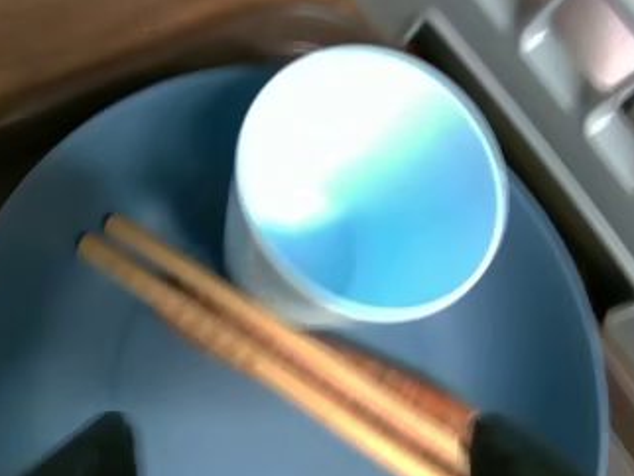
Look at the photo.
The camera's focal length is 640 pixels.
### With a tolerance of 0.04 meters, is the gripper pointed at the pale blue cup? Write 1 for yes and 0 for no.
1

### how much further forward from the jaw tips to the pale blue cup
0.14 meters.

